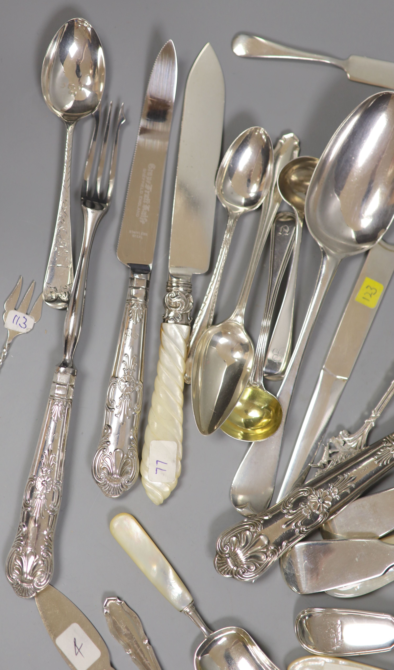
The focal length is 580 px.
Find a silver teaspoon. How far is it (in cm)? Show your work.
Location: (69, 104)
Edge pixels: (57, 307), (77, 18)
Size in the image = √((77 − 57)² + (307 − 18)²) = 290 px
True size ≈ 13.7 cm
Depth = focal length × true size ÷ size in the image = 580 × 13.7 ÷ 290 = 27.4 cm
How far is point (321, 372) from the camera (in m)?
0.27
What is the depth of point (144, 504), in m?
0.26
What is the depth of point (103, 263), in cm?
27.8
